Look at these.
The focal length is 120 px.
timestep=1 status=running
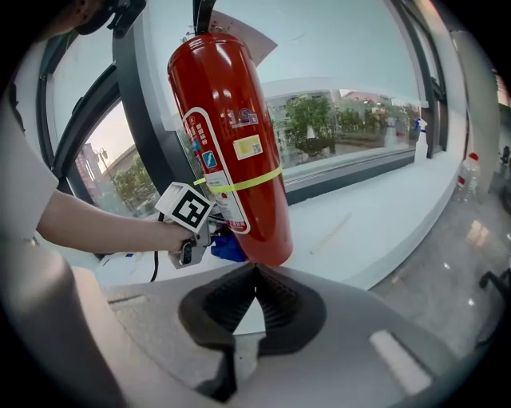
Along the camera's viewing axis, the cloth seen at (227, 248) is 279 millimeters out.
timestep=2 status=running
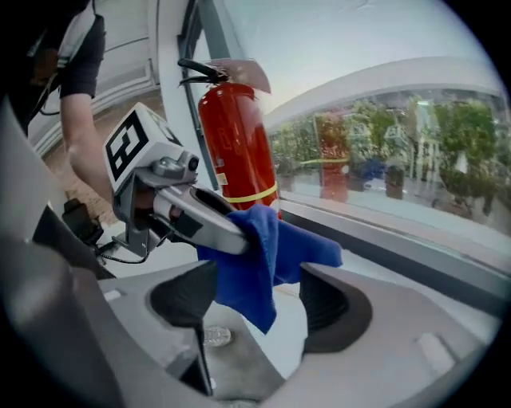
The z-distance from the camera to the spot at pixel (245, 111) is 182 millimeters.
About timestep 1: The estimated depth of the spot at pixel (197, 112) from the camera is 109 millimeters.
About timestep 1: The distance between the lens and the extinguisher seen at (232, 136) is 123 millimeters.
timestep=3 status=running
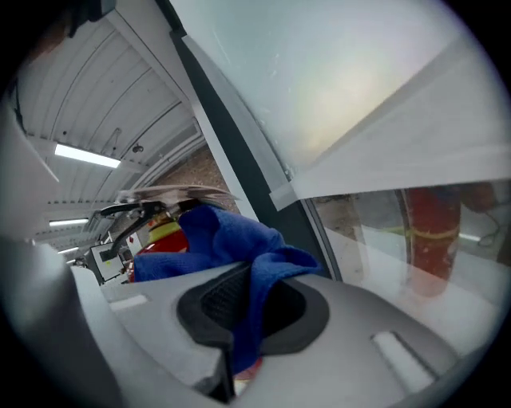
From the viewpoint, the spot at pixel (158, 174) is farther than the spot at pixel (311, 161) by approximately 2261 millimeters.
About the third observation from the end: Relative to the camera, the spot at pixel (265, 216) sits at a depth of 183 millimeters.
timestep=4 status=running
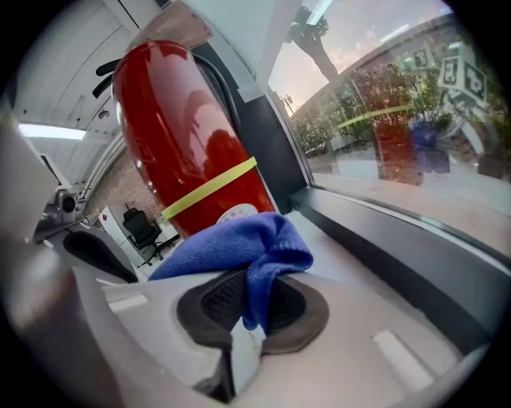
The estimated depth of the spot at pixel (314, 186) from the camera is 345 millimeters.
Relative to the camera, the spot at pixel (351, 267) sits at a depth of 143 millimeters.
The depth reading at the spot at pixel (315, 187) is 338 millimeters.
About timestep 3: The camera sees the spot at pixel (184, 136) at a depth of 2270 millimeters.
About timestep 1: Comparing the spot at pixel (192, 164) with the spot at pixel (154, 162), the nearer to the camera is the spot at pixel (154, 162).
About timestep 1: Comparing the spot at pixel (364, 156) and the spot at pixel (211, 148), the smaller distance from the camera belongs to the spot at pixel (211, 148).
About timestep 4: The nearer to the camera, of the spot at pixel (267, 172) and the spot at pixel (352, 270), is the spot at pixel (352, 270).
